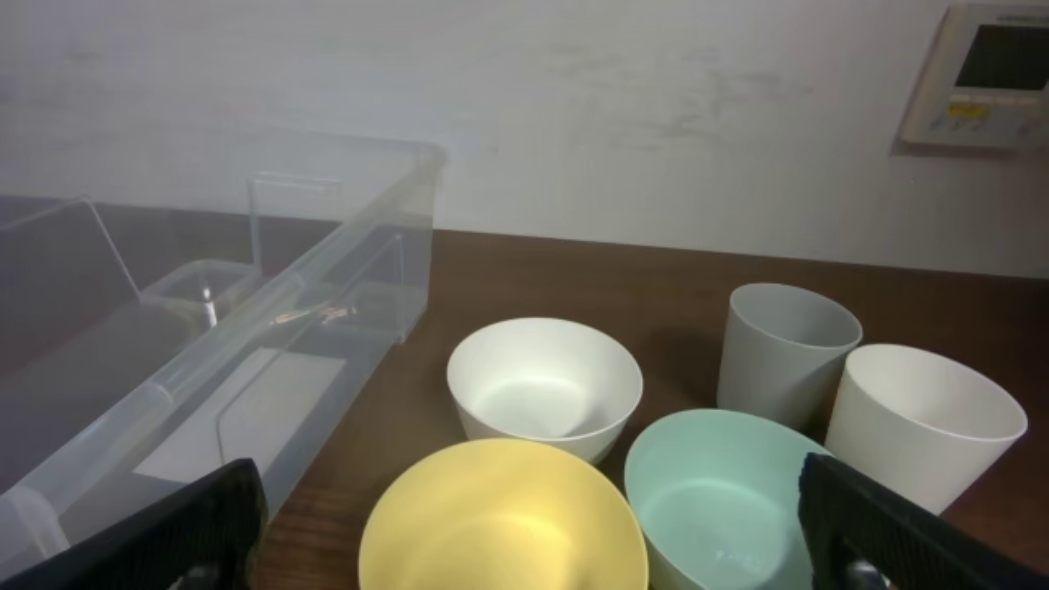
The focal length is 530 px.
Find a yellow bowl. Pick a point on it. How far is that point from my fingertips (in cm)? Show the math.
Where the fingertips would meet: at (518, 488), depth: about 9.5 cm
Yellow bowl: at (500, 517), depth: about 27.9 cm
Ahead = object depth - fingertip depth = 27.9 - 9.5 = 18.4 cm
Right of the fingertips: about -1.0 cm
Down from the fingertips: about 8.3 cm
Straight-line distance = sqrt(ahead^2 + right^2 + down^2) = sqrt(18.4^2 + (-1.0)^2 + 8.3^2) = 20.2 cm
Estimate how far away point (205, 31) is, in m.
0.550
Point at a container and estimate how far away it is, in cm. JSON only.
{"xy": [217, 285], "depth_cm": 47.9}
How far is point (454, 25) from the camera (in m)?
0.524
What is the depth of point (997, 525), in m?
0.300
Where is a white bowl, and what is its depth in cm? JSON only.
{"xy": [544, 377], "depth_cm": 38.0}
